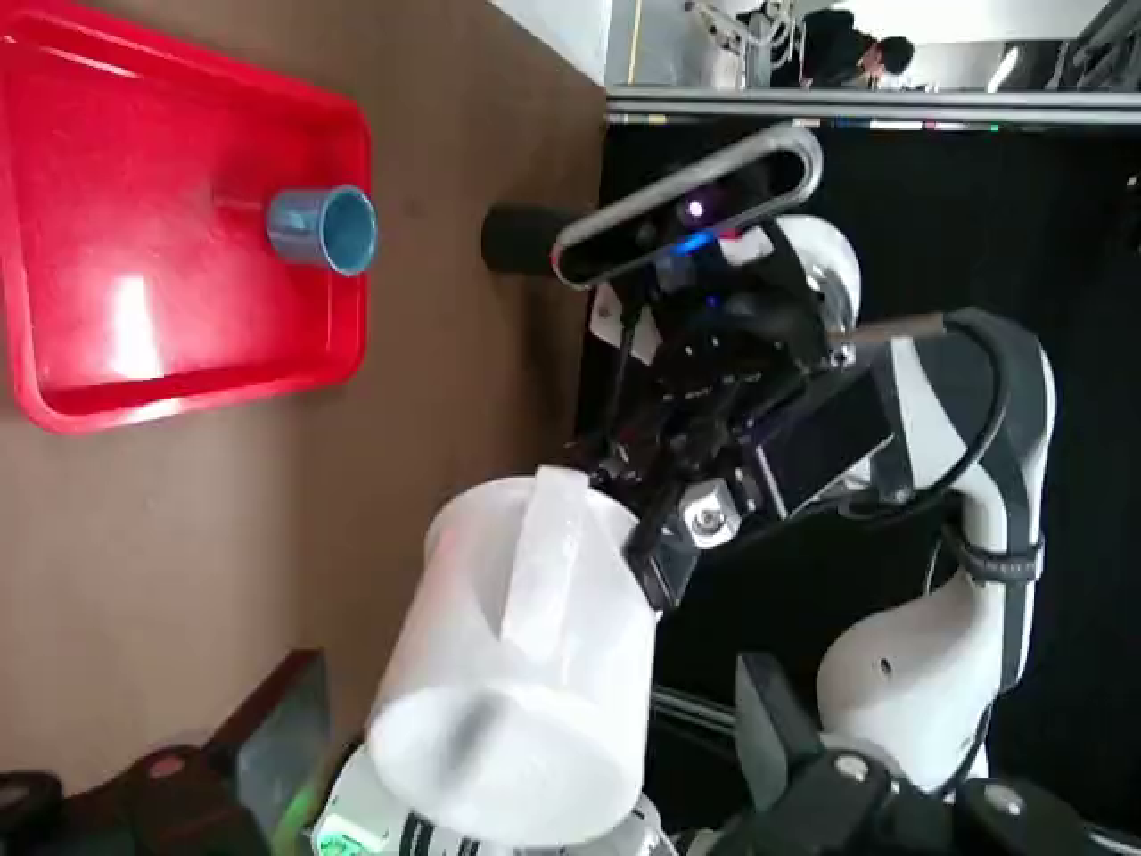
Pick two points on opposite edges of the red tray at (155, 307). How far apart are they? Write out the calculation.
Real size ~ 26.8 cm
Edge pixels: (184, 45), (184, 411)
Apparent size = 411 - 45 = 366 px
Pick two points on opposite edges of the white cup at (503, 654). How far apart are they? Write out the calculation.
Real size ~ 8.5 cm
Edge pixels: (399, 645), (651, 667)
Apparent size = sqrt((651 - 399)**2 + (667 - 645)**2) = 253 px
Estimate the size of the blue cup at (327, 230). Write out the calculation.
Real size ~ 9.6 cm
Edge pixels: (268, 230), (377, 230)
Apparent size = 377 - 268 = 109 px
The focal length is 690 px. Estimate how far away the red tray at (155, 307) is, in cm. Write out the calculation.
Depth = focal length * real size / apparent size = 690 * 26.8 / 366 = 50.5 cm
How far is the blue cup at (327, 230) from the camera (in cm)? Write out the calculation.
Depth = focal length * real size / apparent size = 690 * 9.6 / 109 = 60.8 cm
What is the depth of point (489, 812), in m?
0.227
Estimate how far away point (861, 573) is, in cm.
127.9
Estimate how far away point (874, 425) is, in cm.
31.5
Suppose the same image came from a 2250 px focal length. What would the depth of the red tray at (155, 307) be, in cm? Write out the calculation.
Depth = focal length * real size / apparent size = 2250 * 26.8 / 366 = 164.8 cm
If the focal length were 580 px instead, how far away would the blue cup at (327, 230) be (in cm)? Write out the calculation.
Depth = focal length * real size / apparent size = 580 * 9.6 / 109 = 51.1 cm
